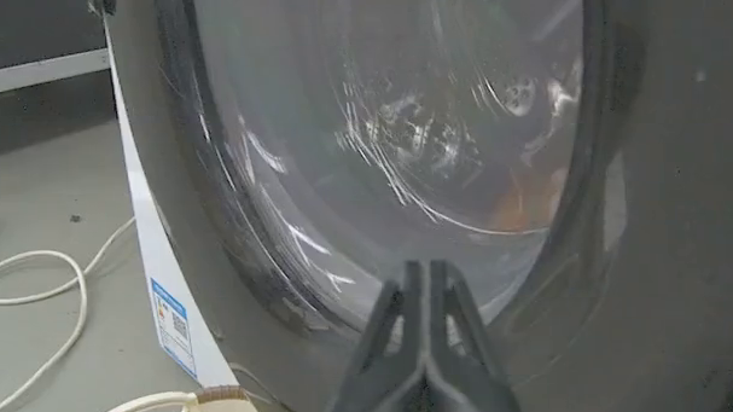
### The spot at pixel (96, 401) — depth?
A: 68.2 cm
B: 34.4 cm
A

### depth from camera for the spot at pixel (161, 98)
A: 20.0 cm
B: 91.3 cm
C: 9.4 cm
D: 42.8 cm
D

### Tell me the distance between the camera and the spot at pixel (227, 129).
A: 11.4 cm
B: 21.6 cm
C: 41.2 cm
C

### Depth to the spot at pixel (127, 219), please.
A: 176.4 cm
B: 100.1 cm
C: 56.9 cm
B

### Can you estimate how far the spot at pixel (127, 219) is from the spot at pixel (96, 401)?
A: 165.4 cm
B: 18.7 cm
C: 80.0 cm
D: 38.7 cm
D

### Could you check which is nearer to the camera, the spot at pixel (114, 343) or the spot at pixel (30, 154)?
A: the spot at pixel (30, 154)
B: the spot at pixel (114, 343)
B

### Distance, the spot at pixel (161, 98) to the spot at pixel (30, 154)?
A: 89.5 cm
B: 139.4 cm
A

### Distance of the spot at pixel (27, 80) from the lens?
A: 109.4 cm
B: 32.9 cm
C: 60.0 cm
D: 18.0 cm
A

